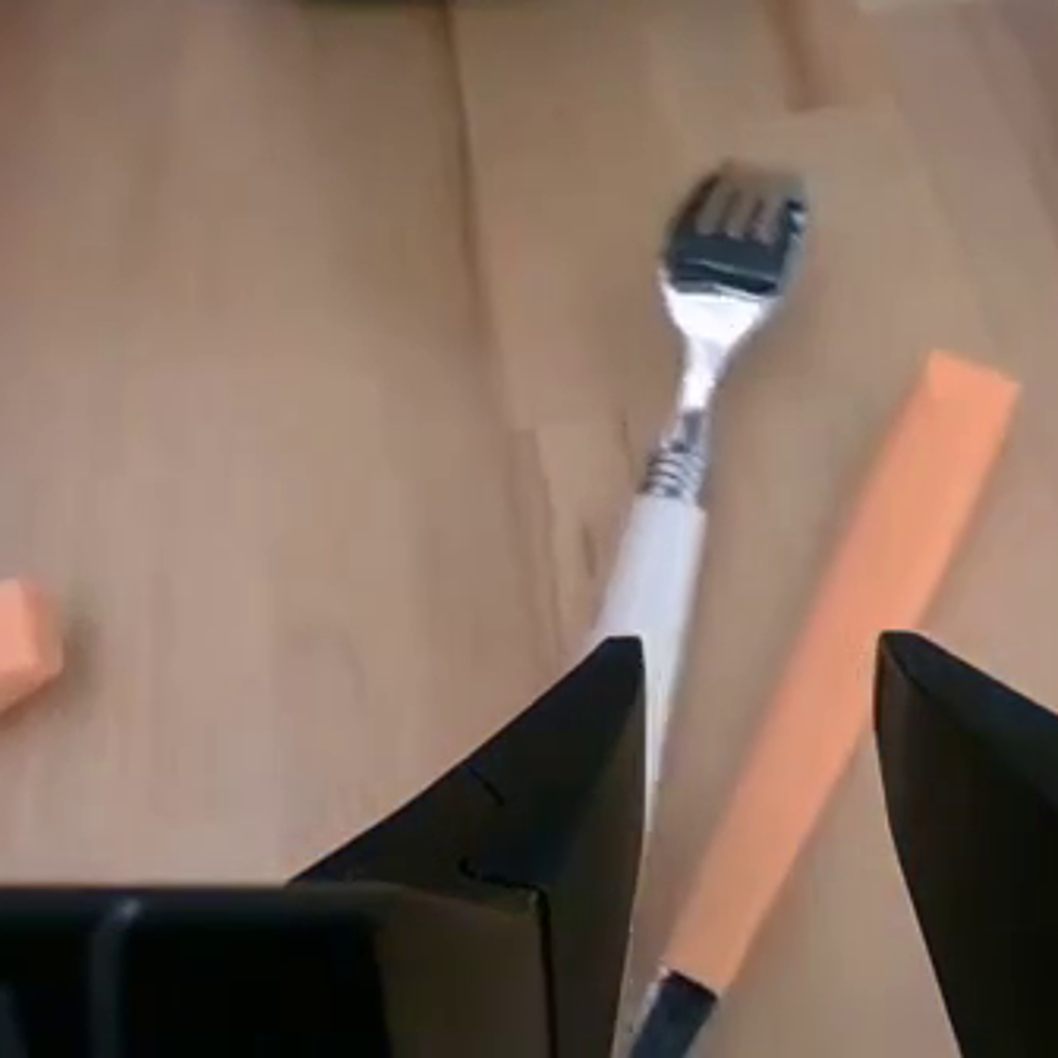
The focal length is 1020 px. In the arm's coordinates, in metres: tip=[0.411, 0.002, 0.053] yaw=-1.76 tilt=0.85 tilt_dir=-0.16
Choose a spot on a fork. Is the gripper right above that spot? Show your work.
Fork: pixel (735, 228)
Where the gripper would land: (752, 785)
Gap right in the picture ≈ -0.001 m
Gap up in the picture ≈ 0.100 m
Picture right, in the arm's axes = (cos(yaw), sin(yaw)) = (cos(-1.76), sin(-1.76)) = (-0.188, -0.982)
Picture up, in the arm's axes = (-sin(yaw), cos(yaw)) = (0.982, -0.188)
Move = gap right * picture right + gap up * picture up = -0.001 * (-0.188, -0.982) + 0.100 * (0.982, -0.188) = (0.098, -0.018) m
Target = tip + move = (0.411, 0.002) + (0.098, -0.018) = (0.509, -0.016) m
Distance to move = sqrt(0.098^2 + (-0.018)^2) = 0.100 m
Lined up (within 0.02 m)? 0.100 >= 0.02, so no
